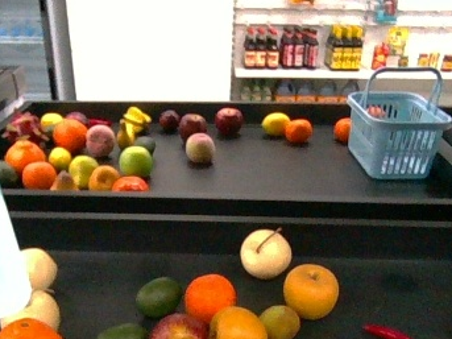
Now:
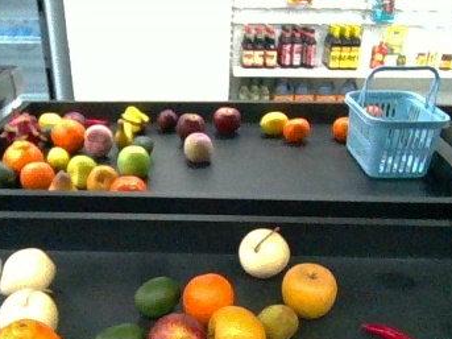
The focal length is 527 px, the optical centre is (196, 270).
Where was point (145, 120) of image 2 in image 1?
[147, 120]
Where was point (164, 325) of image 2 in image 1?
[165, 325]
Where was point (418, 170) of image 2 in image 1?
[420, 172]
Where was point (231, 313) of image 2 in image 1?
[233, 314]
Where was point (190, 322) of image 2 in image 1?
[192, 323]
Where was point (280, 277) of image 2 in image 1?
[281, 278]
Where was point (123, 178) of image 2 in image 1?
[125, 179]
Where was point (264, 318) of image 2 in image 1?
[265, 319]
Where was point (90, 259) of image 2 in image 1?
[91, 259]
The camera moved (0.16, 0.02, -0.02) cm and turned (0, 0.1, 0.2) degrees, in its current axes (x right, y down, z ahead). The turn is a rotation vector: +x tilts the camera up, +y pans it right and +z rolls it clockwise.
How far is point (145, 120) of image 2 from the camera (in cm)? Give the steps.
Same point in image 1: (147, 120)
Lens distortion: small
With the camera's turn undone = (147, 120) rotated by (0, -0.1, -0.2) degrees = (146, 120)
Parallax in x = 146 − 145 = 1 px, too small to triangulate
Estimated depth ≈ 165.8 cm
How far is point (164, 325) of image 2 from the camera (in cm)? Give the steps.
Same point in image 1: (165, 325)
Lens distortion: small
With the camera's turn undone = (165, 325) rotated by (0, -0.1, -0.2) degrees = (164, 325)
Parallax in x = 164 − 164 = 0 px, too small to triangulate
Estimated depth ≈ 70.6 cm
